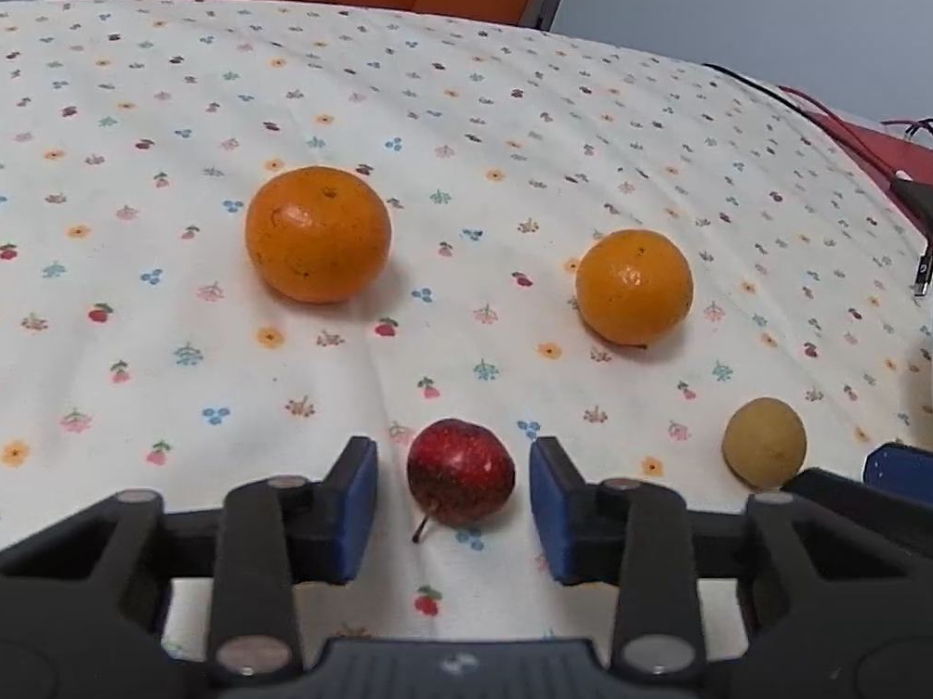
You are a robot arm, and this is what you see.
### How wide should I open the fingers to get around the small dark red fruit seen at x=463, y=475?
Somewhere near 25 millimetres.

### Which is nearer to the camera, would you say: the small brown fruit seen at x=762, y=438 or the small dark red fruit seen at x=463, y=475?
the small dark red fruit

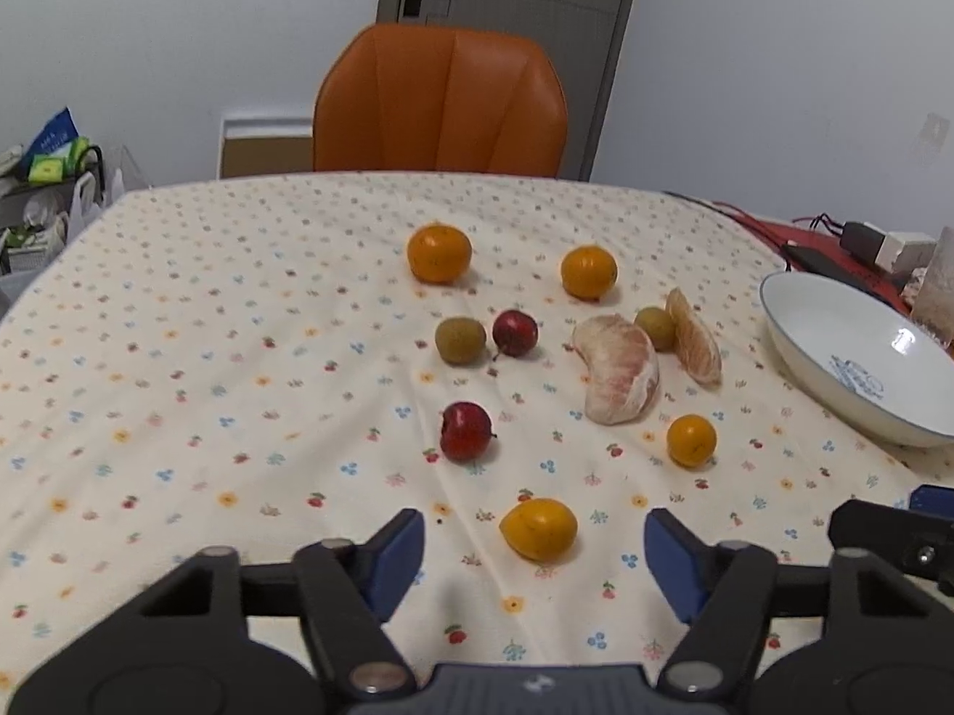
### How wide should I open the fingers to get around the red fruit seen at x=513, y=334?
Somewhere near 26 millimetres.

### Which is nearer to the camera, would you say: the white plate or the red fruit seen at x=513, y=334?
the red fruit

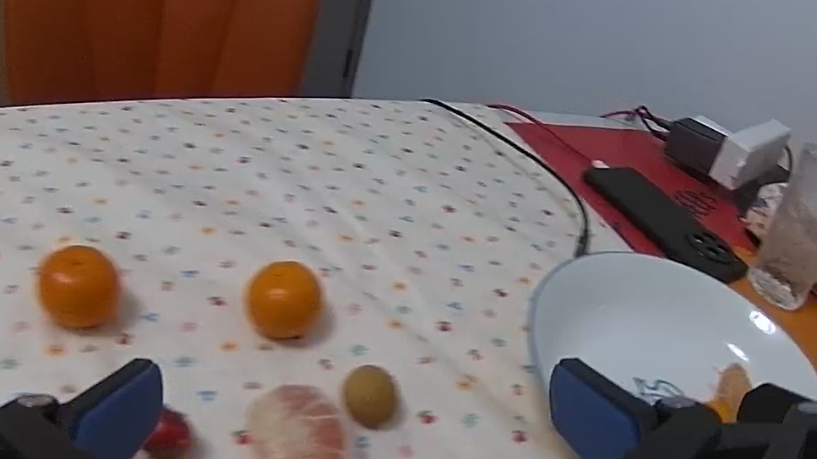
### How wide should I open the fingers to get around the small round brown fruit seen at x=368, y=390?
Somewhere near 25 millimetres.

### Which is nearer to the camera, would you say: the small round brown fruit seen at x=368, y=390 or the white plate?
the small round brown fruit

